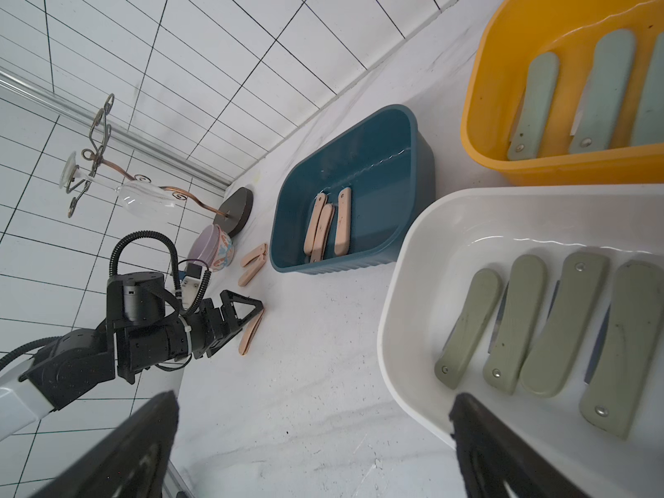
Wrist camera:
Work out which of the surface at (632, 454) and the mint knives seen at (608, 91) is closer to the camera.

surface at (632, 454)

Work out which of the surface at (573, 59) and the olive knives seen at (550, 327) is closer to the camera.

olive knives seen at (550, 327)

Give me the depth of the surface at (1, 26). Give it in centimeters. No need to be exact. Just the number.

48

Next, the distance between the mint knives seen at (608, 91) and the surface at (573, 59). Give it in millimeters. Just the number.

50

